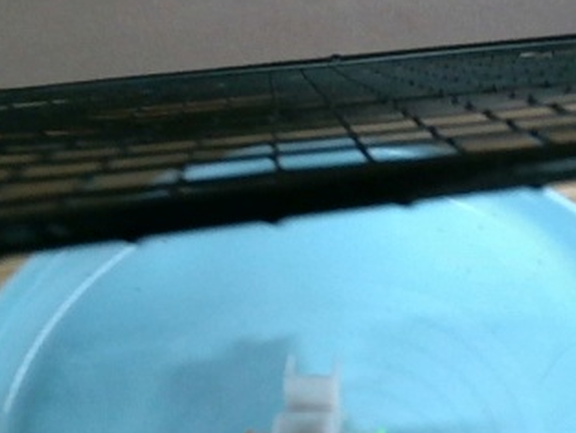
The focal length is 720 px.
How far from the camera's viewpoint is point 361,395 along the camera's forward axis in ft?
0.60

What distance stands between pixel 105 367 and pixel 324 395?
0.06m

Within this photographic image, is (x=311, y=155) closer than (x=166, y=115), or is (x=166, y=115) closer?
(x=311, y=155)

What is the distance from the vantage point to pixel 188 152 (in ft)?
0.46

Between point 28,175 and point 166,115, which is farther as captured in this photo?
point 166,115

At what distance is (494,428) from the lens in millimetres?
186

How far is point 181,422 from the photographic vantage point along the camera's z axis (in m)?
0.18

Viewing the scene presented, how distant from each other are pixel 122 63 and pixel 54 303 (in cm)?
17.3

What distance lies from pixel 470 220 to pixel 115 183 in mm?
91

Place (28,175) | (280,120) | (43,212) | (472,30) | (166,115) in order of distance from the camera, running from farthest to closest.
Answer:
(472,30), (166,115), (280,120), (28,175), (43,212)

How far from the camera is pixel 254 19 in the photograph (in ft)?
1.03

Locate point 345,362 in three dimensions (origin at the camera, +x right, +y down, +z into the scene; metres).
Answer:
(0.015, 0.037, 0.182)

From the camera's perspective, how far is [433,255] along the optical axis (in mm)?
176

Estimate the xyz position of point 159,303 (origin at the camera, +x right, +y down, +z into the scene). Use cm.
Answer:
(-3.0, 2.1, 17.3)

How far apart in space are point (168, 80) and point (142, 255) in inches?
6.33

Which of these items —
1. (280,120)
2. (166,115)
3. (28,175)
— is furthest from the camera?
(166,115)

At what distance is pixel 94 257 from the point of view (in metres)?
0.17

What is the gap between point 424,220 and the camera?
0.17 metres

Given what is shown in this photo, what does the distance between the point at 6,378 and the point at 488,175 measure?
11.9 cm

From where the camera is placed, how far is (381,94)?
197mm

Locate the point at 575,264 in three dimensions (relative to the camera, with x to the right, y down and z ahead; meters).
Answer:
(0.073, 0.012, 0.174)

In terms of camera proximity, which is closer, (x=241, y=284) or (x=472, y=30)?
(x=241, y=284)

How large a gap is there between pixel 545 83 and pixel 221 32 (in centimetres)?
16.4
